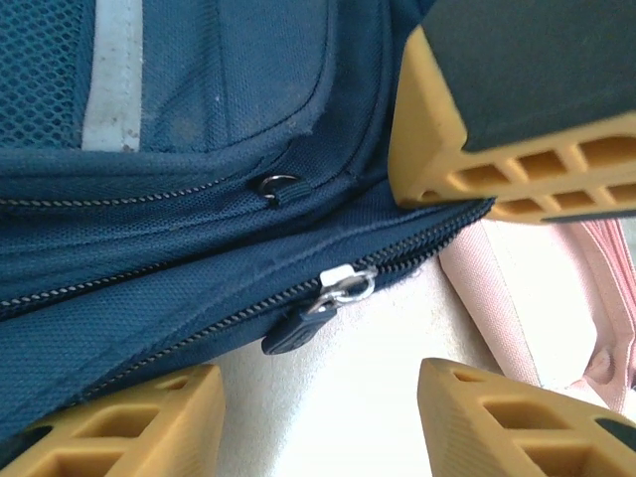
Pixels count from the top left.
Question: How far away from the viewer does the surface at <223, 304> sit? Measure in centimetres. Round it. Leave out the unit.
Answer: 8

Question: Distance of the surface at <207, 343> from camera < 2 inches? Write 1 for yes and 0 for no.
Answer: 0

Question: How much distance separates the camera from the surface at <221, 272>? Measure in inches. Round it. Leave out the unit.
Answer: 3

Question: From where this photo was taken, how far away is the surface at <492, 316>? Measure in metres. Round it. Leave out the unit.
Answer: 0.17

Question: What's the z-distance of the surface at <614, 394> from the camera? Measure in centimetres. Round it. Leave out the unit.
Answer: 17

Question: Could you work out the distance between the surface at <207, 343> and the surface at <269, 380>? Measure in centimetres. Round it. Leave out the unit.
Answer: 5

